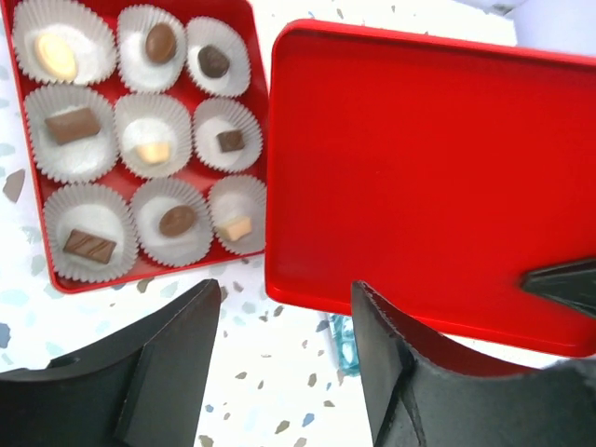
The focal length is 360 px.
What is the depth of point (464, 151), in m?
0.183
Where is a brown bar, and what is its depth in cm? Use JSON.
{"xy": [91, 247], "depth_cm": 29.7}
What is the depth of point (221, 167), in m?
0.362
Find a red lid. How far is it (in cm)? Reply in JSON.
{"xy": [431, 176], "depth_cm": 19.4}
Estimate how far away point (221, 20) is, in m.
0.367
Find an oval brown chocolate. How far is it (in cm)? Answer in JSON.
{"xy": [179, 219], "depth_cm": 33.2}
